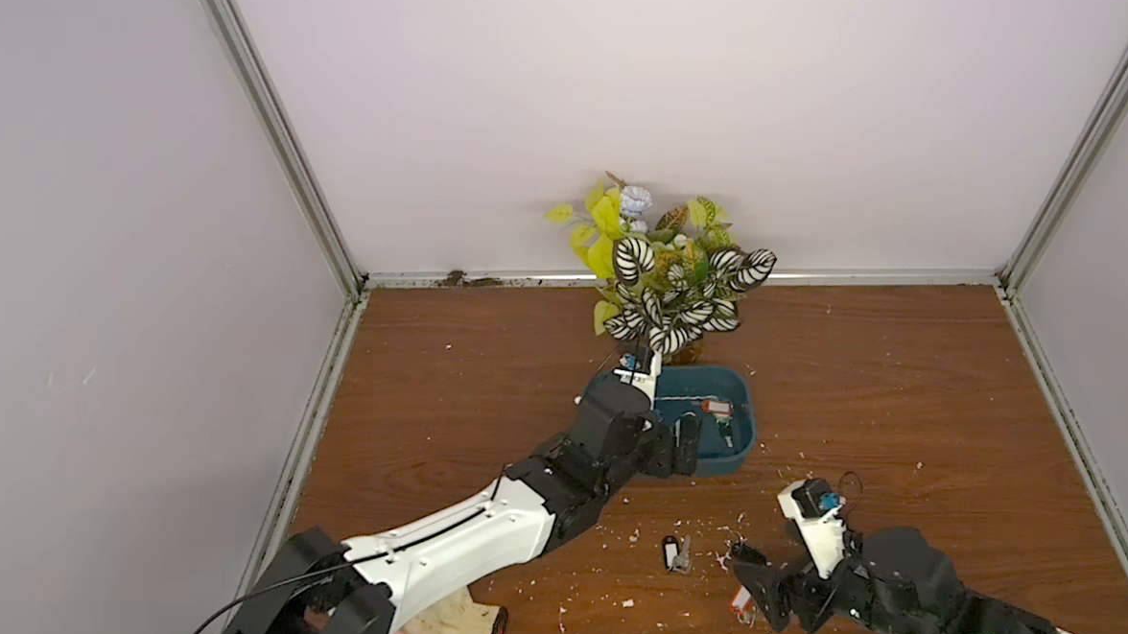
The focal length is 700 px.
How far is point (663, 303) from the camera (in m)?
0.89
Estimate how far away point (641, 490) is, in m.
0.98
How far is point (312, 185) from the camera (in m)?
1.10
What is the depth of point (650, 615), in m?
0.87
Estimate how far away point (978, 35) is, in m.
0.97
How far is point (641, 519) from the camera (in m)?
0.95
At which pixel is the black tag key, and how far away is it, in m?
(675, 554), 0.914 m
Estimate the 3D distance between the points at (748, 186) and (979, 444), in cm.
52.8
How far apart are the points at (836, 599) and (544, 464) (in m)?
0.31
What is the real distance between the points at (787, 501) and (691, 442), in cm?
13.0
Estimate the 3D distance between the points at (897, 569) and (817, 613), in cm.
13.9
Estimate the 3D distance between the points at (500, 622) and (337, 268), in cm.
70.0
